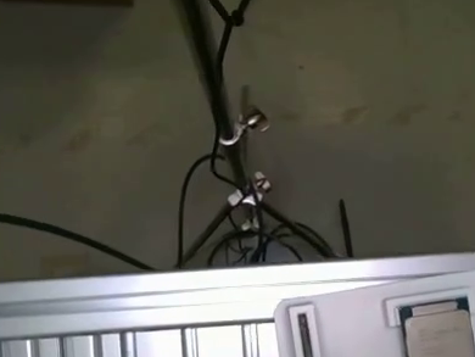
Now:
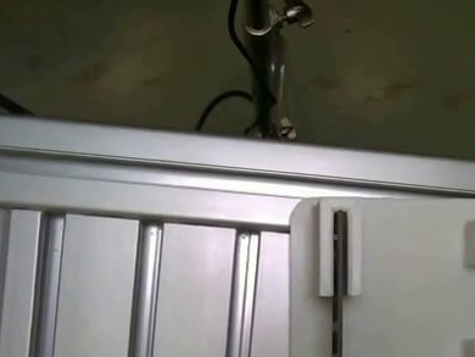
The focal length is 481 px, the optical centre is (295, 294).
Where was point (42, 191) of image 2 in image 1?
[115, 320]
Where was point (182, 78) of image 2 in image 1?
[160, 133]
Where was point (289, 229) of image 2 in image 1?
[273, 320]
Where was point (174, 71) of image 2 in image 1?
[152, 127]
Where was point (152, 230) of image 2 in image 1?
[188, 332]
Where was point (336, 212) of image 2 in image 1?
[299, 314]
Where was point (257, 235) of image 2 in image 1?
[254, 325]
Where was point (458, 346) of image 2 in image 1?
out of view
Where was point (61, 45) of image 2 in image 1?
[48, 120]
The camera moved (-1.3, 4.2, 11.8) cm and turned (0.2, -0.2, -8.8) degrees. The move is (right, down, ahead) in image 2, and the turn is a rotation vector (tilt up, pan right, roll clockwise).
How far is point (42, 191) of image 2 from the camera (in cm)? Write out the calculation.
Match in image 1: (115, 320)
Lens distortion: small
Without the rotation = (115, 320) rotated by (-0.2, 0.2, 8.8) degrees = (115, 294)
Disparity in y = 294 - 191 = 103 px
Pixels from centre = 294 - 294 = 0 px
Depth = (focal length * move down - pixels from centre * move ahead) / disparity = (481 * 4.2 - 0 * 11.8) / 103 = (2020.2 - 0) / 103 = 2020.2 / 103 = 19.6 cm
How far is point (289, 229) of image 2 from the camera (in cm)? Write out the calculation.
Match in image 1: (273, 320)
Lens distortion: small
Without the rotation = (273, 320) rotated by (-0.2, 0.2, 8.8) degrees = (271, 318)
Disparity in y = 318 - 229 = 89 px
Pixels from centre = 318 - 294 = 24 px
Depth = (focal length * move down - pixels from centre * move ahead) / disparity = (481 * 4.2 - 24 * 11.8) / 89 = (2020.2 - 283.2) / 89 = 1737 / 89 = 19.5 cm
